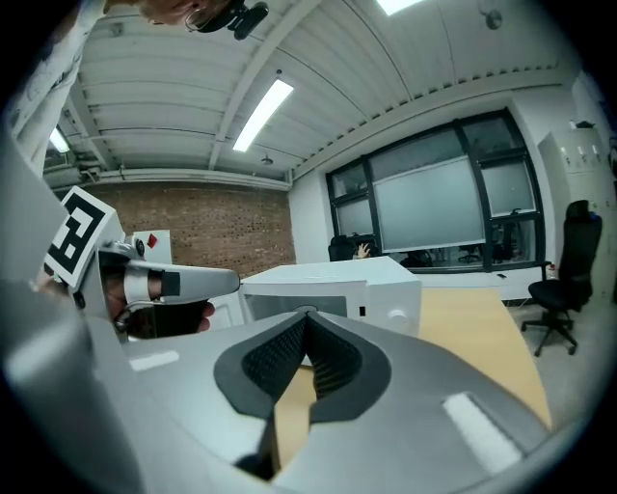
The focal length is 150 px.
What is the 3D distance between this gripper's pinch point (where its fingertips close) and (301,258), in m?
3.405

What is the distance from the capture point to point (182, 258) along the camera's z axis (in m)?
2.069

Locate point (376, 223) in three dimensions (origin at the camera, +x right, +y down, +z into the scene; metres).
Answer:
(1.161, -0.359, 2.379)

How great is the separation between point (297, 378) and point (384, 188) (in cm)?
267.1

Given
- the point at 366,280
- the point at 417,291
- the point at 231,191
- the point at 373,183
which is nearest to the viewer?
the point at 417,291

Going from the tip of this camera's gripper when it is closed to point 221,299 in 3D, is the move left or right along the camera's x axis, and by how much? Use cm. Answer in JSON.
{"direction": "left", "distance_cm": 20.7}

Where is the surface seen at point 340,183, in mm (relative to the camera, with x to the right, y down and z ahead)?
(656, -1261, 2881)

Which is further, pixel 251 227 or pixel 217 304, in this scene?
pixel 251 227

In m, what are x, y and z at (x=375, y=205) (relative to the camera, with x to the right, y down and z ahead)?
(1.149, -0.663, 2.364)

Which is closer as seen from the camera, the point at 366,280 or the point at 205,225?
the point at 366,280

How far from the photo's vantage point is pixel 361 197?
257.7cm

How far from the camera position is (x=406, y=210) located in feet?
6.625

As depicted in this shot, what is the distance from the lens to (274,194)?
11.224 ft

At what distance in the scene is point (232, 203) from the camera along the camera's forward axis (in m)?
2.747

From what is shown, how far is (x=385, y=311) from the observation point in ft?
0.764

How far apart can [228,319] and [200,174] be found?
2741 millimetres

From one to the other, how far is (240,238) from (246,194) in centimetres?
98.9

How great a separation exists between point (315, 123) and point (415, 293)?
8.195 feet

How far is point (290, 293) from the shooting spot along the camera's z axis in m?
0.328

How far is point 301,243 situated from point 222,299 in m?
3.138

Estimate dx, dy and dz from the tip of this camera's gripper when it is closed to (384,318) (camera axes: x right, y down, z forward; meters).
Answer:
(0.145, 0.085, 0.127)

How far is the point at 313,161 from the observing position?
2744 mm

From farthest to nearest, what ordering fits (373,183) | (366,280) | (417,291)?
(373,183), (366,280), (417,291)

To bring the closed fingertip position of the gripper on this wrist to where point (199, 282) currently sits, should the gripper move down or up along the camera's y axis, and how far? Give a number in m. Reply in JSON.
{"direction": "up", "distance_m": 0.020}

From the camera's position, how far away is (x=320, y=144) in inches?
93.12

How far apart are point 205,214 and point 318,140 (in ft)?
8.116
